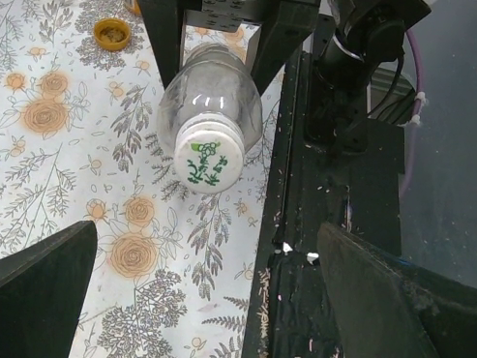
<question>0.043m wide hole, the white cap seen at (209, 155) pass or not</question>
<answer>Yep</answer>
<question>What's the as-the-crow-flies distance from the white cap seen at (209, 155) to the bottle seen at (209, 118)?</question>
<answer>About 0.020m</answer>
